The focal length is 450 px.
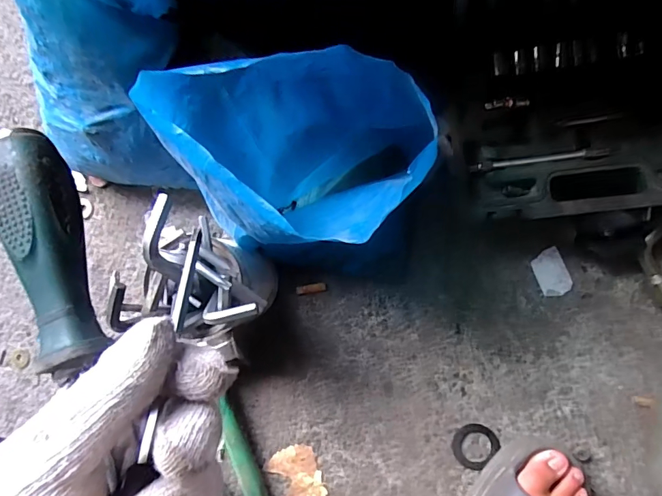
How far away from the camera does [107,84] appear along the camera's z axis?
0.446m

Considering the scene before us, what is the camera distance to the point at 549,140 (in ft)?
1.541

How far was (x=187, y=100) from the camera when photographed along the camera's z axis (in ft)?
1.249

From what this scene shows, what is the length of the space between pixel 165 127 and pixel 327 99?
141 mm

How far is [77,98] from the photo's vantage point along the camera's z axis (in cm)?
47.4

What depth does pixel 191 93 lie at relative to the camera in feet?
1.223

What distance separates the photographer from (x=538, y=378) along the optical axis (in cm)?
52.9

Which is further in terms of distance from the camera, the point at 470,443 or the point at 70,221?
the point at 470,443

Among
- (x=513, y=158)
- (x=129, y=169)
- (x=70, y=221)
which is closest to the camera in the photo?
(x=70, y=221)

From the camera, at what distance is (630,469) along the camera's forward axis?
512mm

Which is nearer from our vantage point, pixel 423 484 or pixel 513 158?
pixel 513 158

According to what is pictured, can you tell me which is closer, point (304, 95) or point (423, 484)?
point (304, 95)

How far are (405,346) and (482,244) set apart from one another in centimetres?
15.6

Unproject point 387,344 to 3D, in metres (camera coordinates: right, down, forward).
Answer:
(0.070, 0.120, 0.556)

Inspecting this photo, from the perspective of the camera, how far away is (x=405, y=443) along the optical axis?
1.801 feet

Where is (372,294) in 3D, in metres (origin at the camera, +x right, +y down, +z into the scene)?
(0.052, 0.059, 0.560)

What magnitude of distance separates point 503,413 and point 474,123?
33.9cm

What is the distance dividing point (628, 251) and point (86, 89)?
61.1 cm

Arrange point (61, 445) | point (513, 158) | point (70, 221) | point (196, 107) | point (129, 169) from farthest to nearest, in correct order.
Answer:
point (129, 169) > point (513, 158) > point (196, 107) > point (70, 221) > point (61, 445)

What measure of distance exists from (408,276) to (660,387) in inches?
12.13

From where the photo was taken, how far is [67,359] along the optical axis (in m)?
0.178

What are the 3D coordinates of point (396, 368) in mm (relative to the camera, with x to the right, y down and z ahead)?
(81, 149, 551)

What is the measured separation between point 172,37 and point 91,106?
11.3 centimetres
